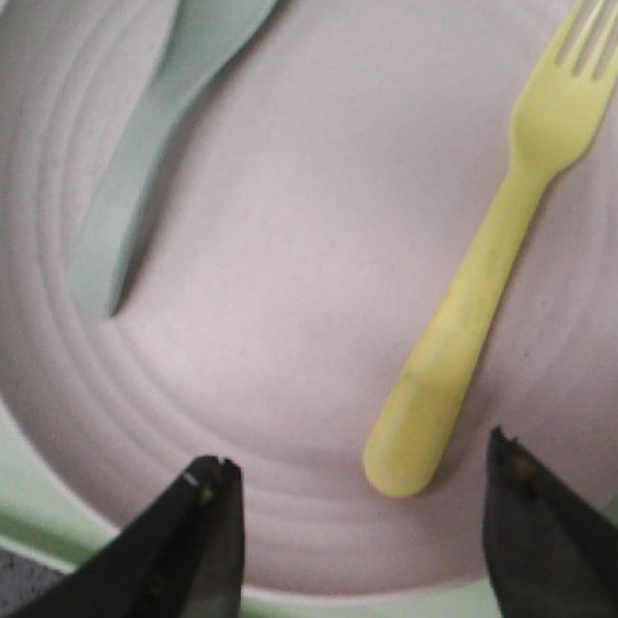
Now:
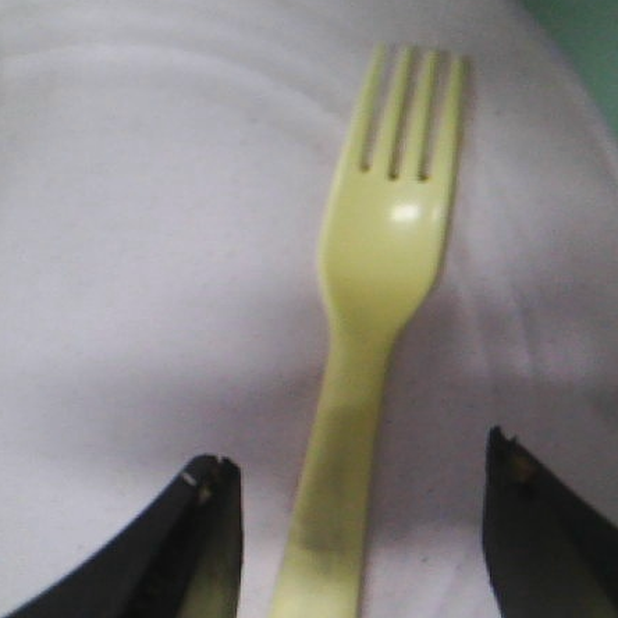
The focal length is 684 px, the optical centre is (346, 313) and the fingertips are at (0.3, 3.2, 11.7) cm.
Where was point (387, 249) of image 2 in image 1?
[558, 123]
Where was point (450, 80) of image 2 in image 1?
out of view
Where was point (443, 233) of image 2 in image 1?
[598, 120]
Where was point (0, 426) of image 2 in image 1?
[263, 178]
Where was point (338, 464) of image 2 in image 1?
[493, 249]
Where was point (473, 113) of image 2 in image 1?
out of view
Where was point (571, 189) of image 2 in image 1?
out of view
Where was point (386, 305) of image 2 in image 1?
[548, 159]
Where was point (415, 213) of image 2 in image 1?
[583, 103]
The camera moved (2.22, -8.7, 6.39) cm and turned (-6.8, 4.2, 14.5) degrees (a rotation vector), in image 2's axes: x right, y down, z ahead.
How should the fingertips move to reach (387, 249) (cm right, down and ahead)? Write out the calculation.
Match in image 1: (558, 123)
Lens distortion: small
Corrected for the turn = (558, 123) rotated by (6.8, -4.2, -14.5) degrees = (447, -6)
Disparity in y = -6 - 249 = -255 px
Pixels from centre = -6 - 313 = -319 px
Depth = (focal length · move down - pixels from centre · move ahead) / disparity = (684 · (-8.7) - (-319) · 6.39) / (-255) = (-5950.8 - (-2038.41)) / (-255) = -3912.39 / (-255) = 15.3 cm
Right of the camera = (x - centre x) · depth / focal length = (387 - 346) · 15.3 / 684 = 0.9 cm
Down from the camera = (y - centre y) · depth / focal length = (249 - 313) · 15.3 / 684 = -1.4 cm
Offset = (right, down, depth) - fingertips = (0.9, -1.4, 15.3) - (0.3, 3.2, 11.7) = (0.6, -4.6, 3.6) cm
If I closed now, would that point be between the fingertips? no
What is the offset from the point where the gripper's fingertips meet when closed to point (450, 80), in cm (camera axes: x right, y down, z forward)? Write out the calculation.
Match in image 1: out of view, so can't triangulate
Estimated depth ≈ 14.4 cm
Right of the camera = (x - centre x) · depth / focal length = (450 - 346) · 14.4 / 684 = 2.2 cm
Down from the camera = (y - centre y) · depth / focal length = (80 - 313) · 14.4 / 684 = -4.9 cm
Offset = (right, down, depth) - fingertips = (2.2, -4.9, 14.4) - (0.3, 3.2, 11.7) = (1.9, -8.1, 2.7) cm
If I closed now, would that point be between the fingertips? no
